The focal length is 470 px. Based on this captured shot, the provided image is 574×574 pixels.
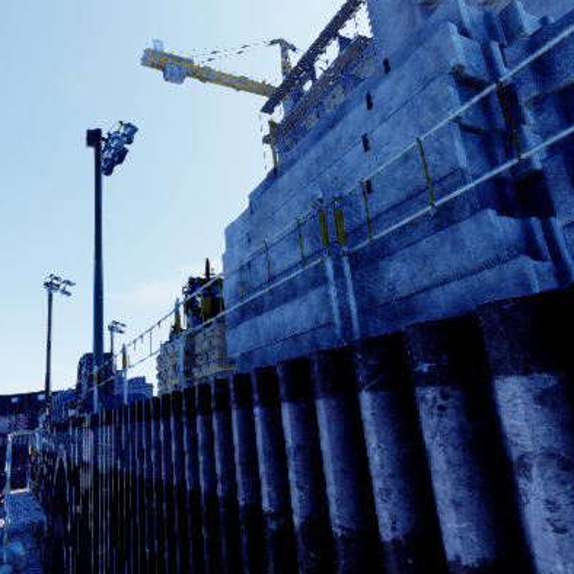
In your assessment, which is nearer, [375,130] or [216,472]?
[375,130]

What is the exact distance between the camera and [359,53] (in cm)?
4032

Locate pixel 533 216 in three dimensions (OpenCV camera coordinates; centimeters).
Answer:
(181, -53, 369)

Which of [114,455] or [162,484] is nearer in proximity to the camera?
[162,484]

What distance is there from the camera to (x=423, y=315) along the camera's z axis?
3652 mm

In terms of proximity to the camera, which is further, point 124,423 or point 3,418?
point 3,418

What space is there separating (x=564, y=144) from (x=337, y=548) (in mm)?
2869

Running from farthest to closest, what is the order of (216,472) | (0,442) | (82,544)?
(0,442)
(82,544)
(216,472)

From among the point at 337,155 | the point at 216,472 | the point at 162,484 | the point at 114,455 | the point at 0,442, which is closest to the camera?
the point at 337,155

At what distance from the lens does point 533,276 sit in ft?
10.0

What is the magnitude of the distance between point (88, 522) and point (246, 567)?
31.1 ft

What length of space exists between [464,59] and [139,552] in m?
8.05

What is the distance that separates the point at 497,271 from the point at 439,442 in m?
1.21

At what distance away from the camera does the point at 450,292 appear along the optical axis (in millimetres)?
3454

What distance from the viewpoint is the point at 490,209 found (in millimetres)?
3263

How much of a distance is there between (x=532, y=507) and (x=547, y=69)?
2283 mm

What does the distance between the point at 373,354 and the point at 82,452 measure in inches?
495

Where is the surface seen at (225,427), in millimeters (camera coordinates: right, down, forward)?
(-695, 1519, 5035)

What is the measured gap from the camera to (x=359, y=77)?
4301 centimetres

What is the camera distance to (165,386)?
1032cm

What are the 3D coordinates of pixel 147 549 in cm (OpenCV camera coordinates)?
(-217, 403, 703)

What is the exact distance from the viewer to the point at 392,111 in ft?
13.2

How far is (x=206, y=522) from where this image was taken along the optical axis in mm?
5201
